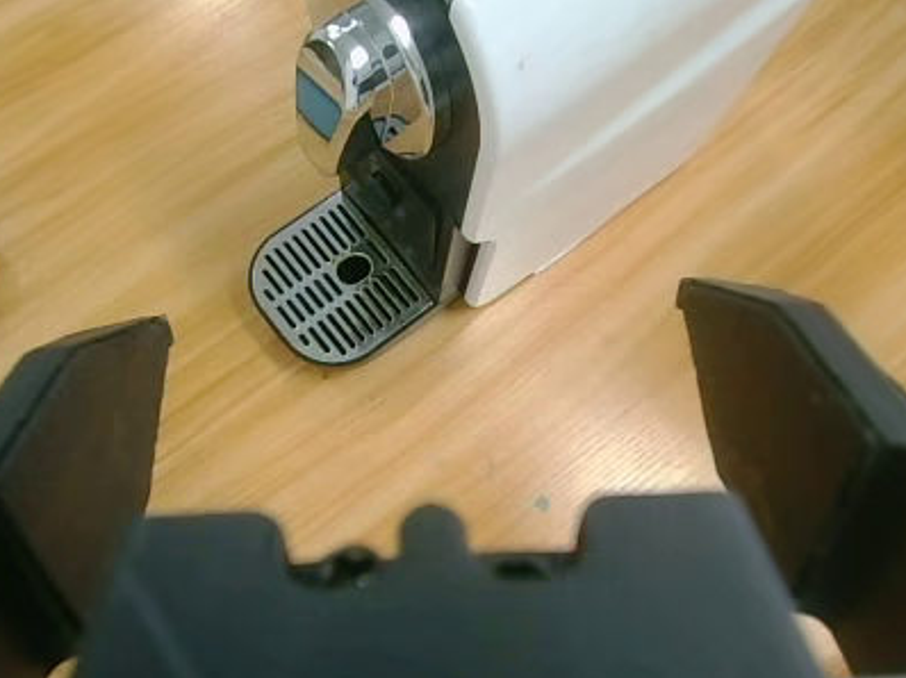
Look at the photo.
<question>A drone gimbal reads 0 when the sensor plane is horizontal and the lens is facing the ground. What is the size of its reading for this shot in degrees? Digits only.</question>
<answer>18</answer>
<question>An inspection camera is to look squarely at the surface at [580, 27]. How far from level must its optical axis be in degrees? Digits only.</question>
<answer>29</answer>
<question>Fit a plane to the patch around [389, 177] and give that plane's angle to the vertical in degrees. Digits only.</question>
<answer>1</answer>
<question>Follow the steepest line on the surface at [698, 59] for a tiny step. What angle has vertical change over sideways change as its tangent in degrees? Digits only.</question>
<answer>84</answer>
